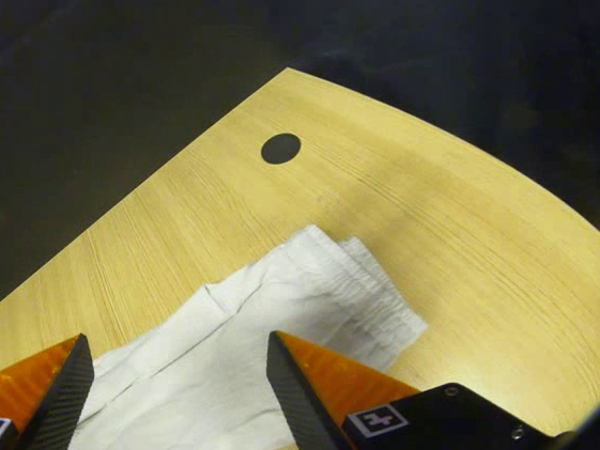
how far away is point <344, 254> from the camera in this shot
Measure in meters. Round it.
roughly 0.32 meters
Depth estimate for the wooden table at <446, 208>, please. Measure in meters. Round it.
roughly 0.34 meters
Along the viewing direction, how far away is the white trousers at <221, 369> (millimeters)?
roughly 292 millimeters
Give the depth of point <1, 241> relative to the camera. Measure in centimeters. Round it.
roughly 36 centimeters
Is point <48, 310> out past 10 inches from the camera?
yep
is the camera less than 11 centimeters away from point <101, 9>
nope
